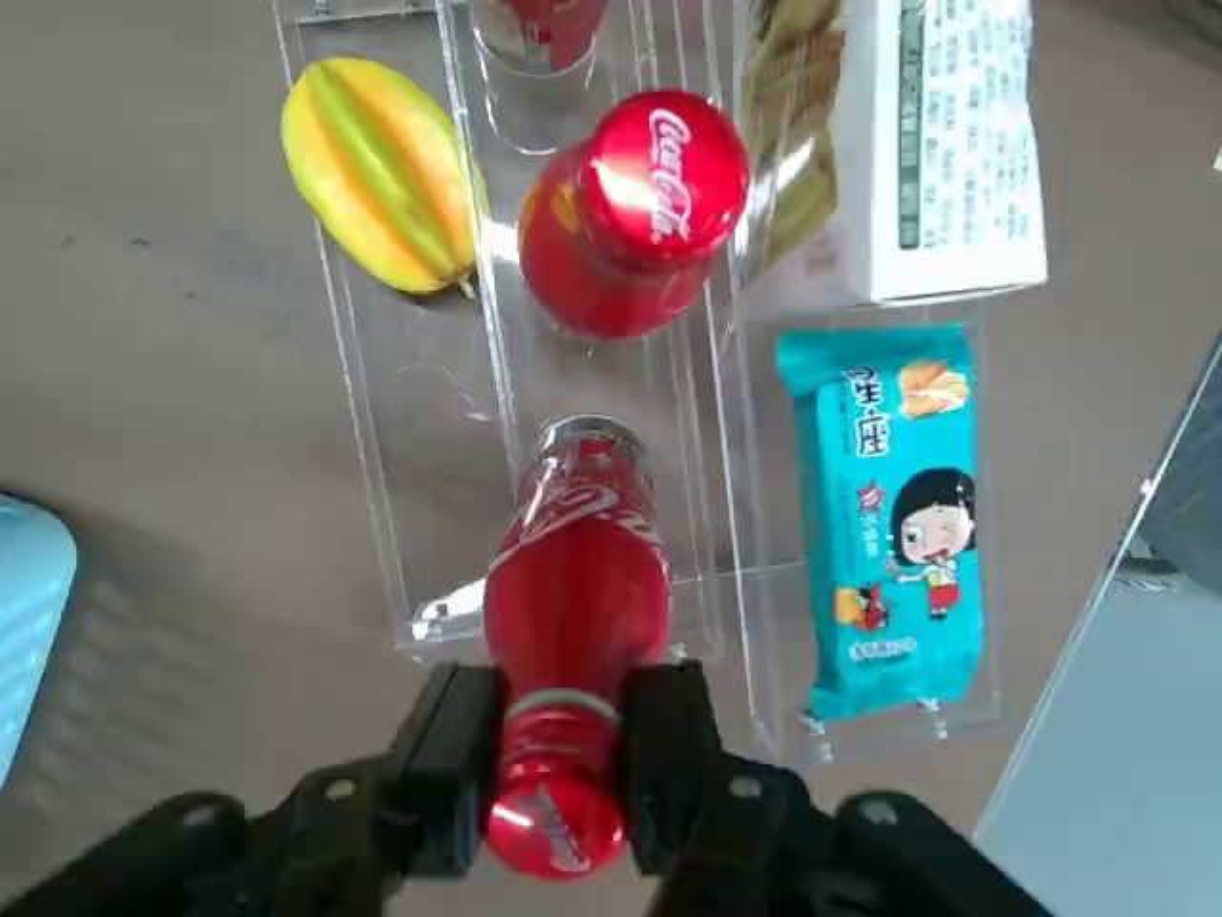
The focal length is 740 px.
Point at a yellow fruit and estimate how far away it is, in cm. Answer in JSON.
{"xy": [375, 157], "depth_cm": 29.7}
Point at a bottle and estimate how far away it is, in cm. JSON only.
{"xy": [631, 211], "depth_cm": 12.4}
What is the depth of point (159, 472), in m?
0.37
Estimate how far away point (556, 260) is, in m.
0.17
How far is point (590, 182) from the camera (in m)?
0.12
